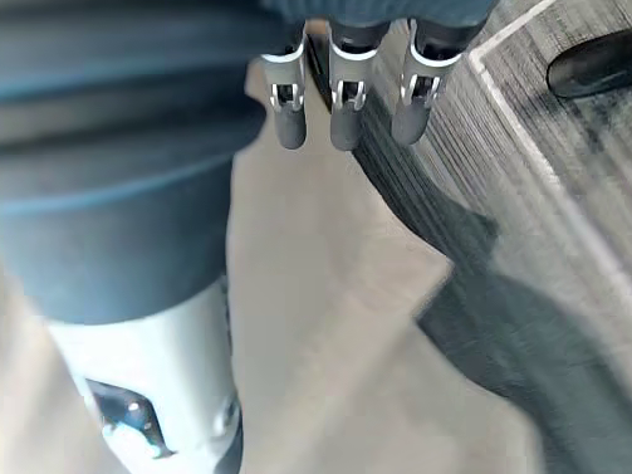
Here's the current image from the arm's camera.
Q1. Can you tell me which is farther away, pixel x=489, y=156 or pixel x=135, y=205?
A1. pixel x=489, y=156

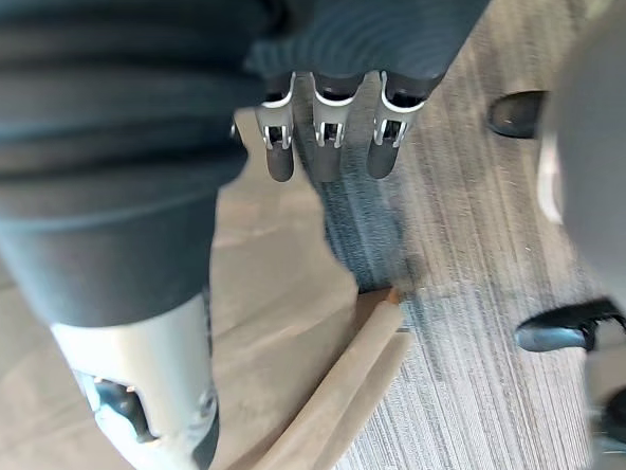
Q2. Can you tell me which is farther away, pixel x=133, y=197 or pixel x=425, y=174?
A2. pixel x=425, y=174

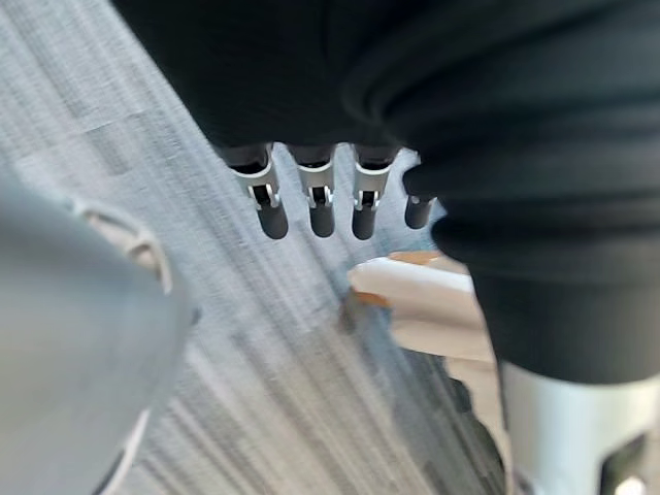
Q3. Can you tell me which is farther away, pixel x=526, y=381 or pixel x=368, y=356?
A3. pixel x=368, y=356

